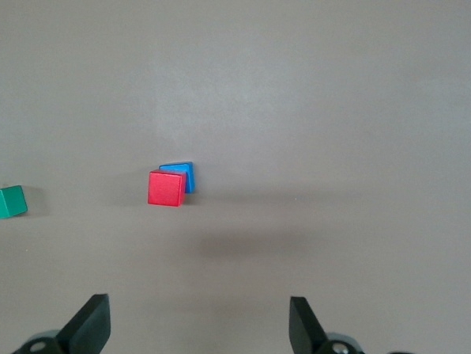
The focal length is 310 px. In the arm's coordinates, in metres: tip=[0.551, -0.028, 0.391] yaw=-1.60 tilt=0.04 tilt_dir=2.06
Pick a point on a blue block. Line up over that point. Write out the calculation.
Blue block: at (182, 167)
Going straight down, the gripper lands at: (222, 194)
Offset right in the picture ≈ -0.064 m
Offset up in the picture ≈ 0.052 m
Picture right, in the arm's axes = (cos(yaw), sin(yaw)) = (cos(-1.60), sin(-1.60)) = (-0.029, -1.000)
Picture up, in the arm's axes = (-sin(yaw), cos(yaw)) = (1.000, -0.029)
Move = offset right × picture right + offset up × picture up = -0.064 × (-0.029, -1.000) + 0.052 × (1.000, -0.029) = (0.054, 0.062) m
Target = tip + move = (0.551, -0.028) + (0.054, 0.062) = (0.605, 0.034) m
Distance to move = √(0.054² + 0.062²) = 0.082 m
Lined up before moving (within 0.02 m)? 0.082 ≥ 0.02, so no
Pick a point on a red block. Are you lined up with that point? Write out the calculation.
Red block: at (166, 189)
Going straight down, the gripper lands at: (222, 194)
Offset right in the picture ≈ -0.081 m
Offset up in the picture ≈ 0.023 m
Picture right, in the arm's axes = (cos(yaw), sin(yaw)) = (cos(-1.60), sin(-1.60)) = (-0.029, -1.000)
Picture up, in the arm's axes = (-sin(yaw), cos(yaw)) = (1.000, -0.029)
Move = offset right × picture right + offset up × picture up = -0.081 × (-0.029, -1.000) + 0.023 × (1.000, -0.029) = (0.025, 0.080) m
Target = tip + move = (0.551, -0.028) + (0.025, 0.080) = (0.576, 0.052) m
Distance to move = √(0.025² + 0.080²) = 0.084 m
Lined up (within 0.02 m)? 0.084 ≥ 0.02, so no
